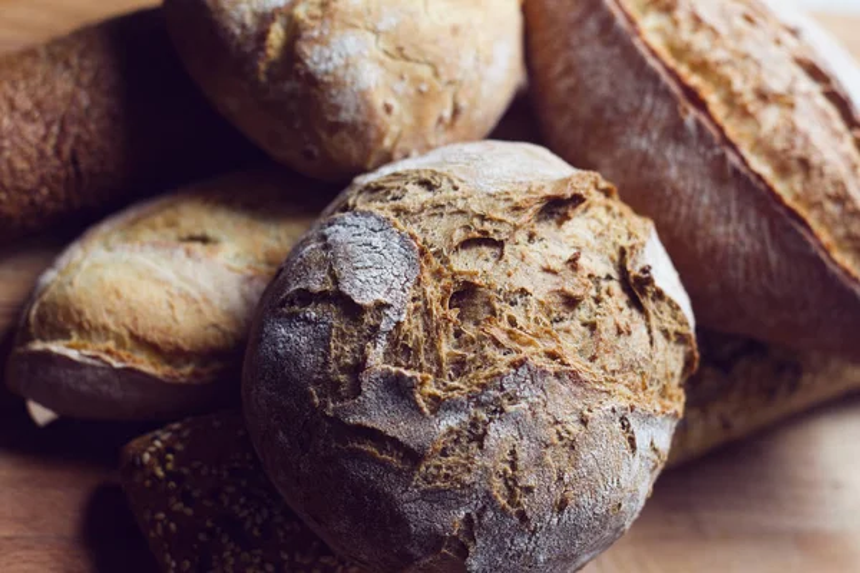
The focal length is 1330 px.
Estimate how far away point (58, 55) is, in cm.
46.8
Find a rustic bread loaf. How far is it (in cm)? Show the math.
Location: (159, 300)
Edges: (33, 400), (308, 182)
Size in pixels = √((308 - 33)² + (400 - 182)²) = 351 px
Physical size ≈ 11.5 cm
Distance from the camera = focal length · physical size / size in pixels = 1330 · 11.5 / 351 = 43.6 cm
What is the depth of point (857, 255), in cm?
45.8
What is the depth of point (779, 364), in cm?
50.7
